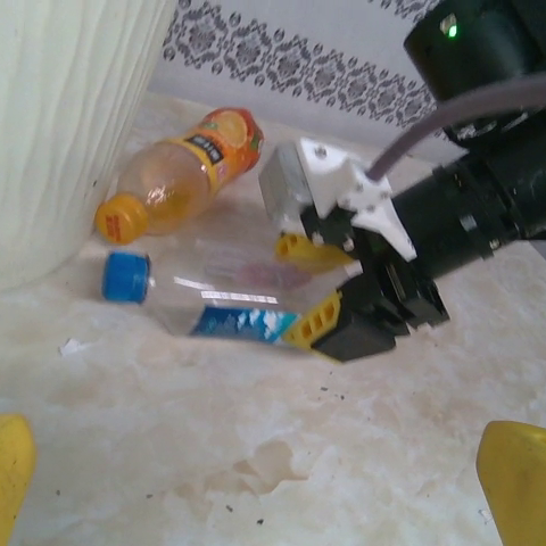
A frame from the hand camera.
Which way should the gripper move sideways to bump into the orange bottle located at (182, 175), left or right, from the camera's view? left
Starting at the middle of the photo, does the path to the bin located at (0, 137) head towards or away from the right border? away from
Zoomed in at the bottom of this image and scrolling up, which of the orange bottle located at (182, 175) or the brown stain comes into view first? the brown stain
Which half of a non-mirrored copy of this photo contains the part of the bin located at (0, 137), left or right? left
A scan reads the image's pixels row by row starting from the bottom. Which does it reach first, the brown stain or the orange bottle located at (182, 175)? the brown stain
